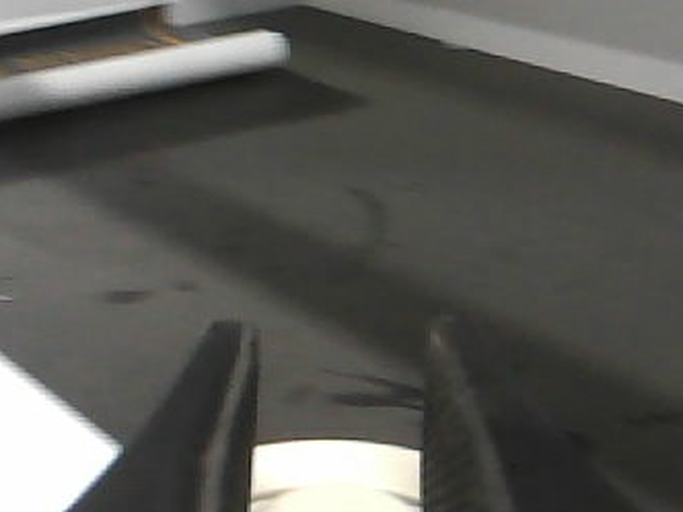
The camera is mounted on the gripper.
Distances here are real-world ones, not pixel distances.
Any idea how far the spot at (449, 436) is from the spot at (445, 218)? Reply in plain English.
In the real scene, the spot at (449, 436) and the spot at (445, 218) are separated by 615 mm, point to point.

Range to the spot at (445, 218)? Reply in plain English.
The z-distance from the camera to the spot at (445, 218) is 707 mm.

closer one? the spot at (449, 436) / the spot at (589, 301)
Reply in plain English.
Comparing how far the spot at (449, 436) and the spot at (589, 301) are from the camera, the nearer is the spot at (449, 436).

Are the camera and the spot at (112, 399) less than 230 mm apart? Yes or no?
No.

